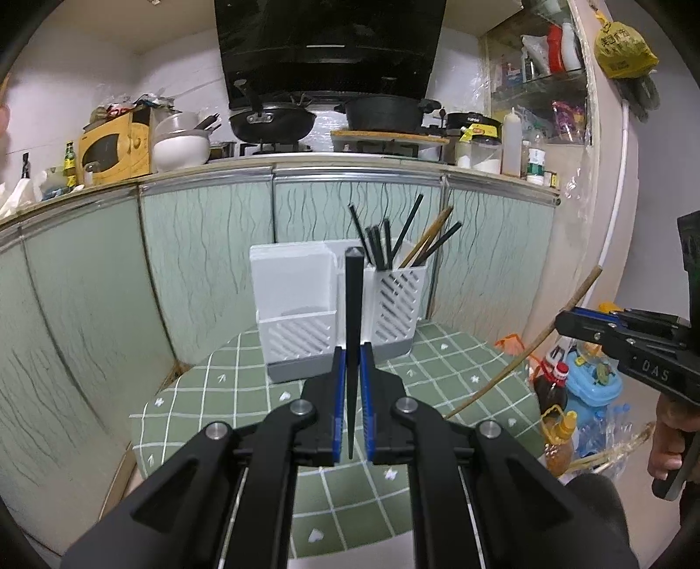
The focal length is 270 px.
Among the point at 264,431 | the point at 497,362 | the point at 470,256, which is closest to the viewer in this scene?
the point at 264,431

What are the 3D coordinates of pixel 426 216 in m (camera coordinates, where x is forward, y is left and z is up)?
(0.685, -0.208, 0.199)

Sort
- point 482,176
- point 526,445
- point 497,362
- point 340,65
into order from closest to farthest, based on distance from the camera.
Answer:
1. point 526,445
2. point 497,362
3. point 482,176
4. point 340,65

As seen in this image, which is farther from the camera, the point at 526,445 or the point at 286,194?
the point at 286,194

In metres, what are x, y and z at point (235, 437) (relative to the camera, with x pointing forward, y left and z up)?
(0.066, 0.034, -0.043)

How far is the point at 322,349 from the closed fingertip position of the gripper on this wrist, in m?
0.250

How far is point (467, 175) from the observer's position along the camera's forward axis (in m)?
0.632

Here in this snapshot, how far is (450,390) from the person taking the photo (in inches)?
14.37

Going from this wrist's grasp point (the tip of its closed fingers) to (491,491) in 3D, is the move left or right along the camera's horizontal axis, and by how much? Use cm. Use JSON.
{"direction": "right", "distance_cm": 3.5}

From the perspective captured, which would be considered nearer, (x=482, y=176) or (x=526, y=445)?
(x=526, y=445)

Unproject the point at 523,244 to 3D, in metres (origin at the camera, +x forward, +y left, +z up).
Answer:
(0.719, -0.555, 0.144)

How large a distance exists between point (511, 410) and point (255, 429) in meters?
0.389

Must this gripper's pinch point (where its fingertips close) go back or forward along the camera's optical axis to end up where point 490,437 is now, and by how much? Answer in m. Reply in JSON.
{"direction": "back", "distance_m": 0.070}

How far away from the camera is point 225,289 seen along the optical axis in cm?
74.8

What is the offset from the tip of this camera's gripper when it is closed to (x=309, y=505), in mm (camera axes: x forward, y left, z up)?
(76, 41, -185)

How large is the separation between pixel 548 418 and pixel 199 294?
1053mm

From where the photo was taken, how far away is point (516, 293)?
2.594 feet

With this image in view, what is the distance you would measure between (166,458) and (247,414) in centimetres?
13.1

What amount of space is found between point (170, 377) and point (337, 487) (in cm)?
89.0

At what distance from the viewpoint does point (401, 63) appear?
2.610ft

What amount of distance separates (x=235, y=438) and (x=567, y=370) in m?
0.812

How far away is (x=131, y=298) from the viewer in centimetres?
61.1

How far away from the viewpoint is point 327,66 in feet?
2.702

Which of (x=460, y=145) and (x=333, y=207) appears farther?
(x=460, y=145)

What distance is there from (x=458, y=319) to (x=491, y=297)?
13.6 centimetres

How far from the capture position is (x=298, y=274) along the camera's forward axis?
1.104ft

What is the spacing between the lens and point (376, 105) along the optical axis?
0.743 m
